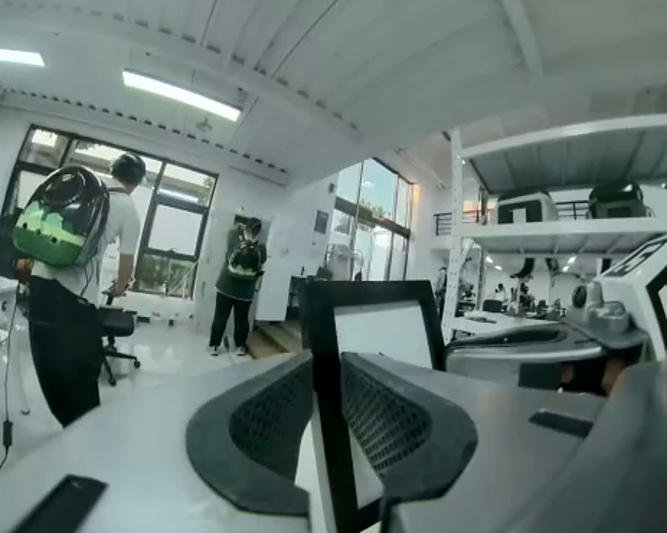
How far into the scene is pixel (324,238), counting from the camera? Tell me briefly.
The depth of pixel (324,238) is 15.2 feet.

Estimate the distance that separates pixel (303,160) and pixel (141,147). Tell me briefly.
The estimated distance from pixel (141,147) to pixel (303,160) is 8.9 feet.

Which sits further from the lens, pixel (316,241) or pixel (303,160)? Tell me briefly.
Of pixel (303,160) and pixel (316,241), the camera is farther from pixel (316,241).

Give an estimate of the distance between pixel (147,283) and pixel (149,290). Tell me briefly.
The distance from pixel (147,283) to pixel (149,290) is 0.4 feet.

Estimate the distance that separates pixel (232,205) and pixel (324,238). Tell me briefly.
Straight-line distance, pixel (232,205) to pixel (324,238): 6.6 feet.

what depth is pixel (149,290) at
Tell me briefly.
From the viewpoint of this photo, pixel (149,290) is 9.4 feet away.

